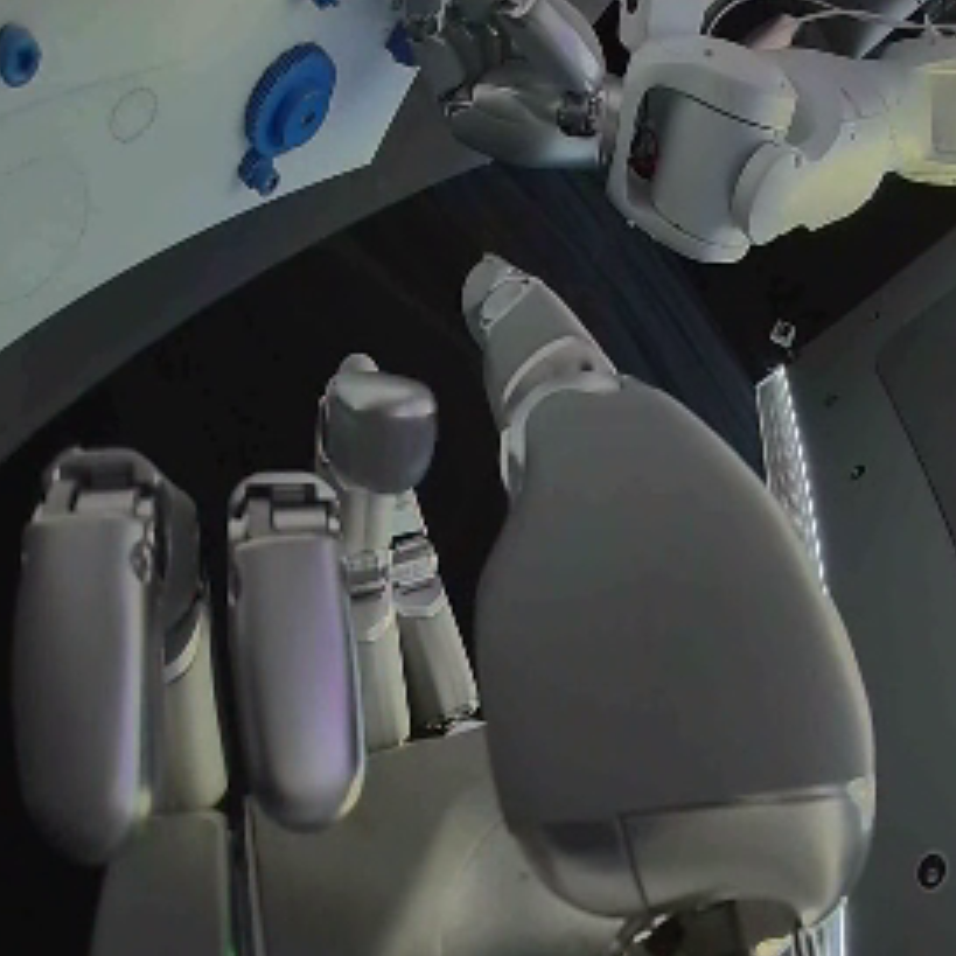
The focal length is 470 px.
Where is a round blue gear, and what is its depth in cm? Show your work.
Position in the image: (288, 99)
Opposite edges: (265, 150), (317, 47)
Size in the image = √((317 − 265)² + (150 − 47)²) = 115 px
True size ≈ 5.5 cm
Depth = focal length × true size ÷ size in the image = 470 × 5.5 ÷ 115 = 22.5 cm
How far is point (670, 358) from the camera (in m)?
1.883
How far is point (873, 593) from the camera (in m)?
1.251
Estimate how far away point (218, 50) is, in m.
0.166
